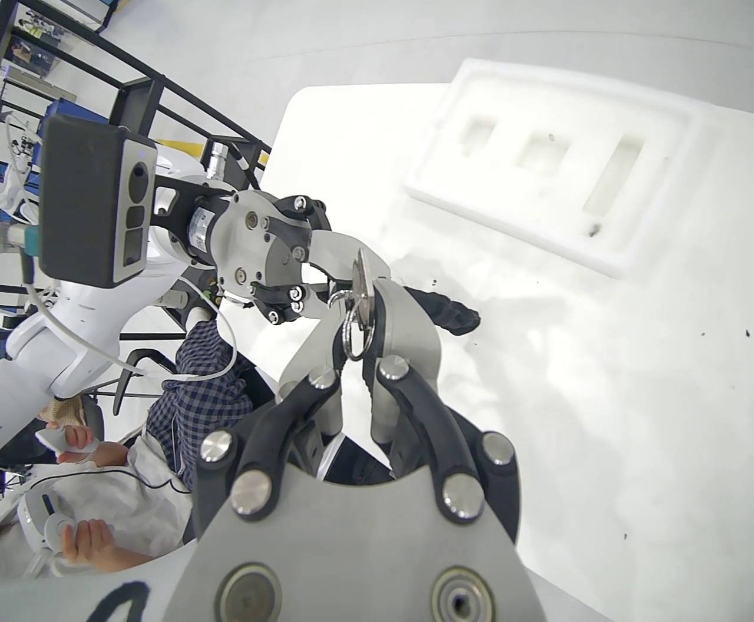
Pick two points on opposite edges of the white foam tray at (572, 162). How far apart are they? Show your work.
Physical size ≈ 21.4 cm
Opposite edges: (520, 238), (586, 74)
Size in the image = √((586 − 520)² + (238 − 74)²) = 177 px
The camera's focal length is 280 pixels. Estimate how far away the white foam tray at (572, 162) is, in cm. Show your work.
Distance from the camera = focal length × physical size / size in the image = 280 × 21.4 / 177 = 33.9 cm
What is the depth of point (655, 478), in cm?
27.5
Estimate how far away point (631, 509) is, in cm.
28.2
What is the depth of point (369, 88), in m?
0.510
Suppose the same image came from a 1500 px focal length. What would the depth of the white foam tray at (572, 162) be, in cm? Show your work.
Distance from the camera = focal length × physical size / size in the image = 1500 × 21.4 / 177 = 181.4 cm
